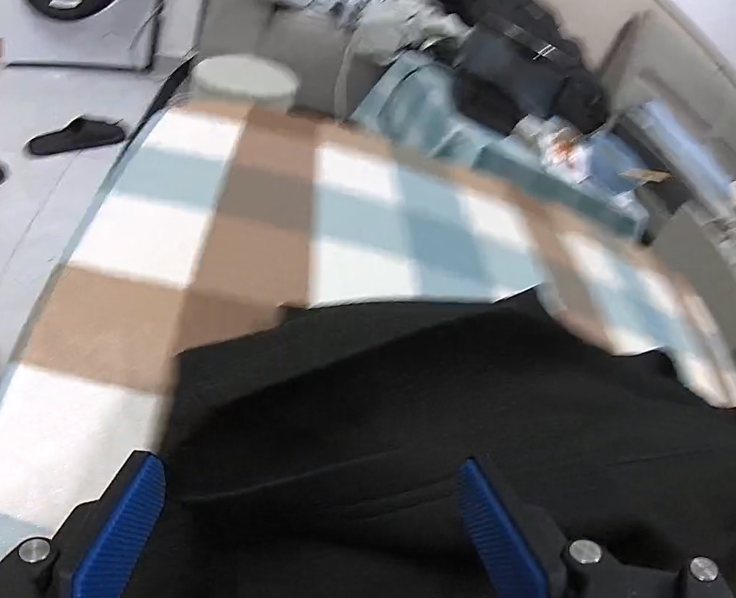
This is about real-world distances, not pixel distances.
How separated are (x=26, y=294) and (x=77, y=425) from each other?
33.01 inches

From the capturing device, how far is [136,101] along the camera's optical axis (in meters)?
1.503

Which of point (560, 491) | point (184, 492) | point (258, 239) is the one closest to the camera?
point (184, 492)

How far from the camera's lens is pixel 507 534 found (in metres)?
0.080

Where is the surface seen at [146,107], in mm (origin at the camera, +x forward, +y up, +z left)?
(1490, 758, 819)

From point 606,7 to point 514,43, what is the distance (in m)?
2.018

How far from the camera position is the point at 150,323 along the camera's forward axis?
0.710 ft

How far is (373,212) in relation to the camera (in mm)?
358

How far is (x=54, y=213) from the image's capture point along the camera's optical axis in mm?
943

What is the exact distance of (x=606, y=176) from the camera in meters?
1.217

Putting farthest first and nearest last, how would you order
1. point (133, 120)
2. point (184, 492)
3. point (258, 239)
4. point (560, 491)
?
point (133, 120), point (258, 239), point (560, 491), point (184, 492)

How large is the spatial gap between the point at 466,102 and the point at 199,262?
1.078 metres

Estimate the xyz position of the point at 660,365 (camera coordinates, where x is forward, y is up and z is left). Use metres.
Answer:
(0.349, -0.053, -0.268)

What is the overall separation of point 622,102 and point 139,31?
298.5 cm

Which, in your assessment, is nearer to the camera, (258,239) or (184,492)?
(184,492)

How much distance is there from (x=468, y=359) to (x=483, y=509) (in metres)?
0.129

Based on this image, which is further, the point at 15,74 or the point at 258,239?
the point at 15,74

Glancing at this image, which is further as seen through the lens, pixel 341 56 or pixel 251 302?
pixel 341 56

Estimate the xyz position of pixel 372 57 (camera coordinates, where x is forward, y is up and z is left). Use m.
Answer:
(1.577, 0.929, -0.042)

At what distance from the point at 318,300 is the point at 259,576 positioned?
0.161 metres

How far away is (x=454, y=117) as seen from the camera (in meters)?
1.107

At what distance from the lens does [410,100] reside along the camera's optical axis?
1312mm

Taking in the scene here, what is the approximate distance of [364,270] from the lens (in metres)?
0.301
